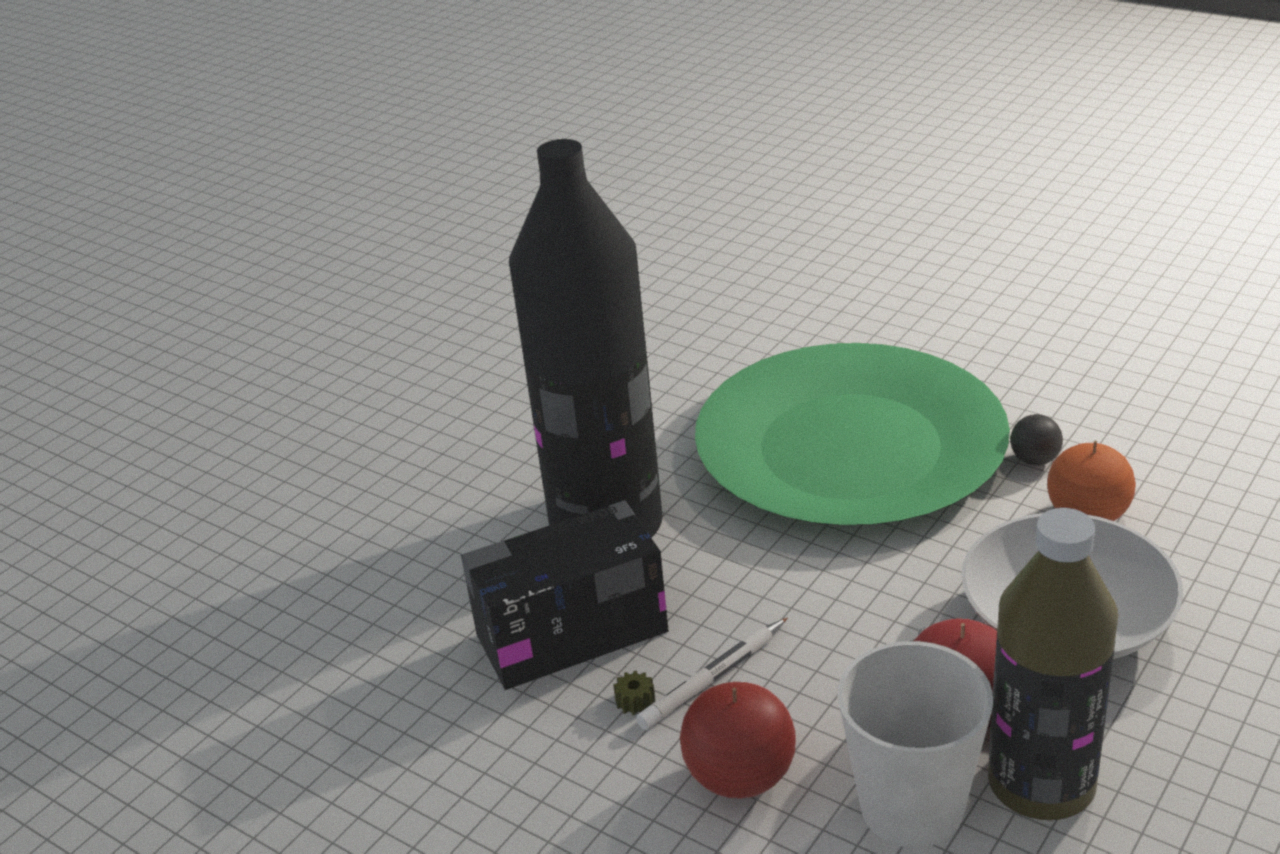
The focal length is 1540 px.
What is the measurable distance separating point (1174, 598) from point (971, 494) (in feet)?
0.640

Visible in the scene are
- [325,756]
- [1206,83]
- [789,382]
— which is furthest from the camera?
[1206,83]

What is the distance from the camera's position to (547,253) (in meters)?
1.017

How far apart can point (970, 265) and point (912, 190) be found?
0.165 meters

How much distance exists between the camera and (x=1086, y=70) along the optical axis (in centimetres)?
179.3

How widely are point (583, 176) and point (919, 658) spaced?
37.7cm

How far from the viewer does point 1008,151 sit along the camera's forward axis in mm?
1640

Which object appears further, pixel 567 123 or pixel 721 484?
pixel 567 123

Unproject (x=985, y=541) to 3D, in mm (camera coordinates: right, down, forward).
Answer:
(241, 80, 1077)

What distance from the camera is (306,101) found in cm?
191.7

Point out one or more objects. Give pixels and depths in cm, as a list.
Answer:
- ball (1036, 439): 117.0 cm

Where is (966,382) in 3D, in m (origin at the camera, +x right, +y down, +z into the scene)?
(0.267, -0.036, 1.261)

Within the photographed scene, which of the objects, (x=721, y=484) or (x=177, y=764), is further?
(x=721, y=484)

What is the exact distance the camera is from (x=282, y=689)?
1063 mm

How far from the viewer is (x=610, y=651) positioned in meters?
1.063

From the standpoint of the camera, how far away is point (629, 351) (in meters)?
1.064

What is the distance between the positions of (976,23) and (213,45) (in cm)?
102.1

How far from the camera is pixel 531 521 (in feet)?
3.911
